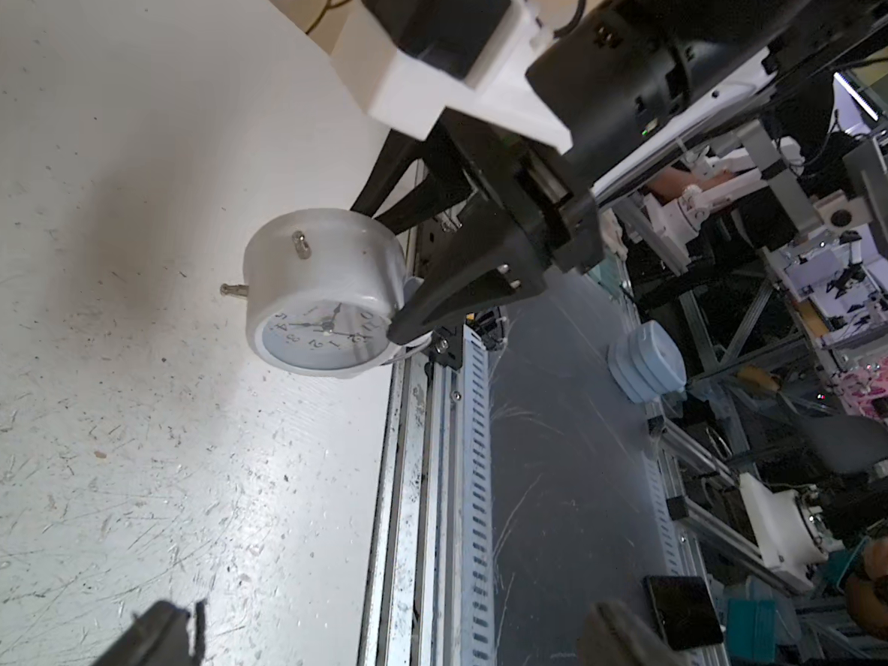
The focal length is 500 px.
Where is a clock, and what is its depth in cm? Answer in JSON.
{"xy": [323, 263], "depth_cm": 22.7}
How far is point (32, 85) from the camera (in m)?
0.347
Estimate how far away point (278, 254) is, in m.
0.231
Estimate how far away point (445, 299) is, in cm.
25.1
